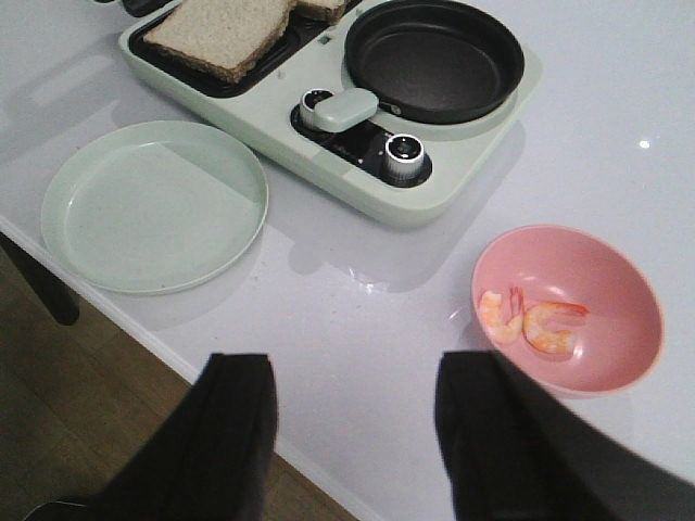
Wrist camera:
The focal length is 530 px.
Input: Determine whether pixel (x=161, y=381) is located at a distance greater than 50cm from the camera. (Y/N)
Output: Y
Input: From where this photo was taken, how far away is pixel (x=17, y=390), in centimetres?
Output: Close to 115.0cm.
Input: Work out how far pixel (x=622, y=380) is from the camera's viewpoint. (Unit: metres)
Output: Close to 0.359m.
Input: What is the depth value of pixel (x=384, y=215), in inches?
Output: That's 16.9in.
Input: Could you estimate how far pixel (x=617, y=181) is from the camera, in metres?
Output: Around 0.519m.
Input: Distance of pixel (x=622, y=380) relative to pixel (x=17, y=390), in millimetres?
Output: ~1203mm
